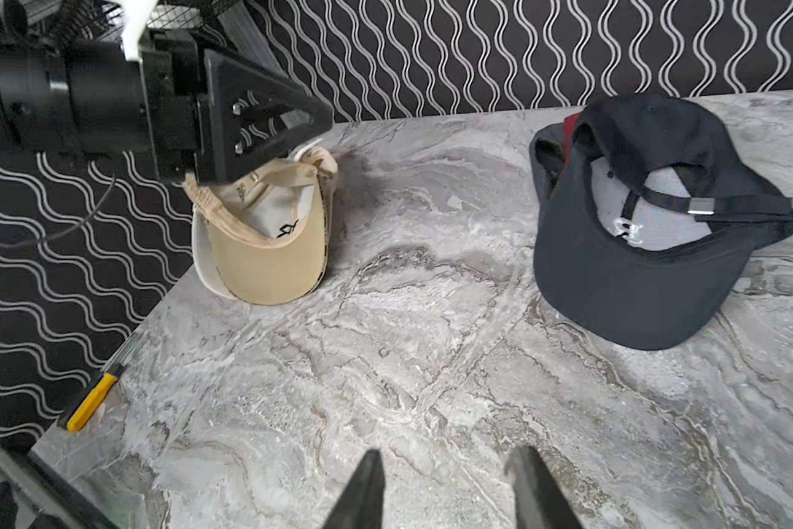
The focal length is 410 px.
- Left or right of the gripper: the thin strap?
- right
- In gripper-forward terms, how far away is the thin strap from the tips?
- approximately 28.4 centimetres
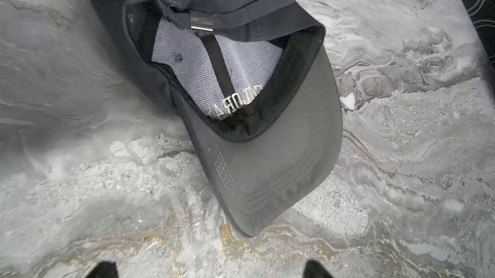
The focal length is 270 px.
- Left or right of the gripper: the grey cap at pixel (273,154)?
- right
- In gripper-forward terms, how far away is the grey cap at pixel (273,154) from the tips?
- approximately 13.8 centimetres
